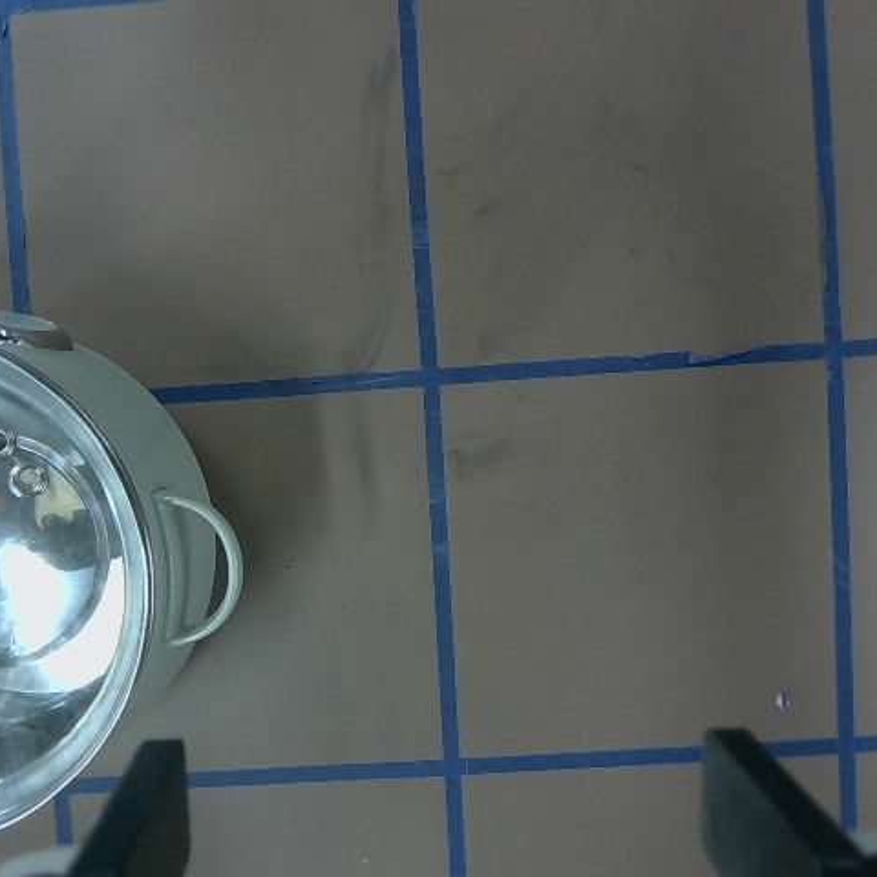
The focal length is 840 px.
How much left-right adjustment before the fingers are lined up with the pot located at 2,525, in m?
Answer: Left by 0.220 meters.
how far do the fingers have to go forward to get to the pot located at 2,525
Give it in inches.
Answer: 12.2 inches.
